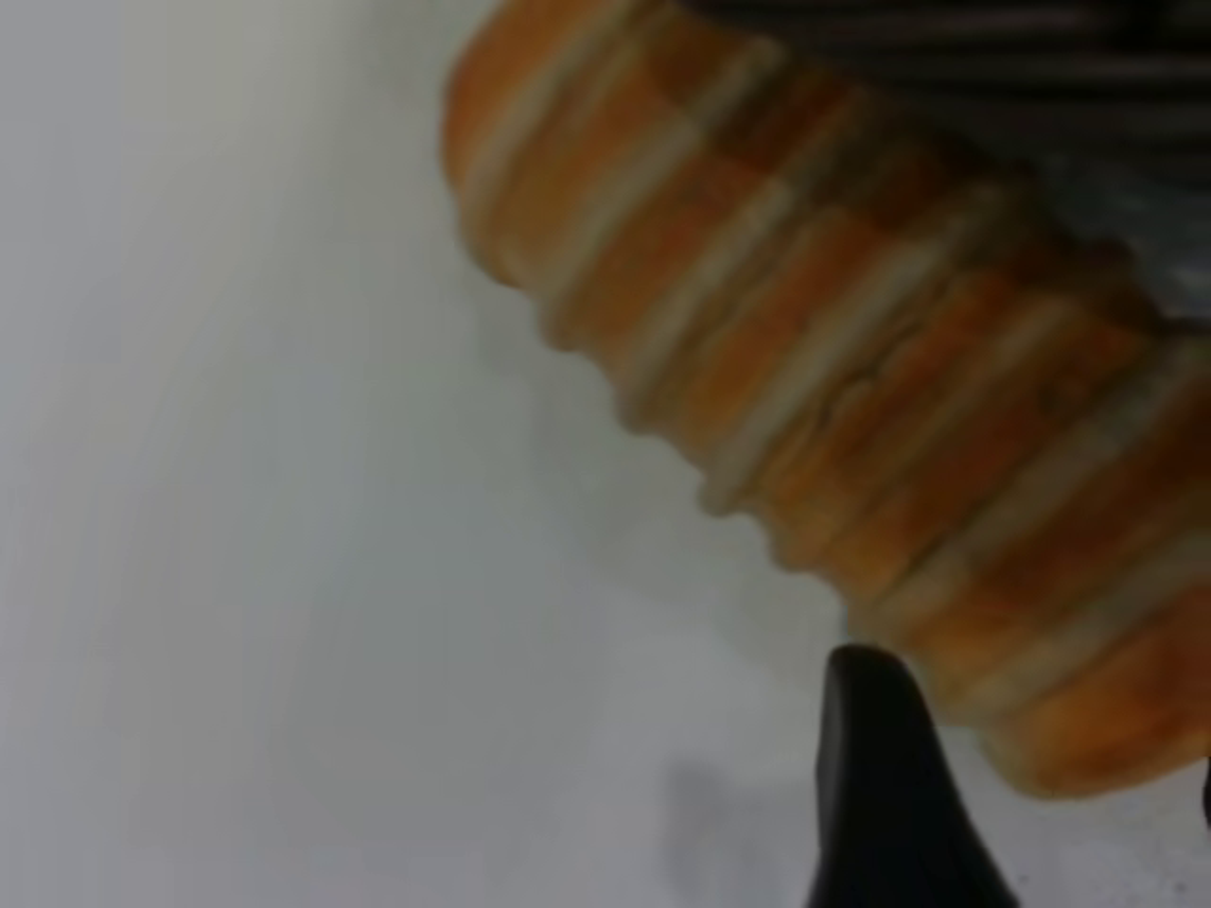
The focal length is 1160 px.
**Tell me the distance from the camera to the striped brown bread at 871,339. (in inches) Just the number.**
5.9

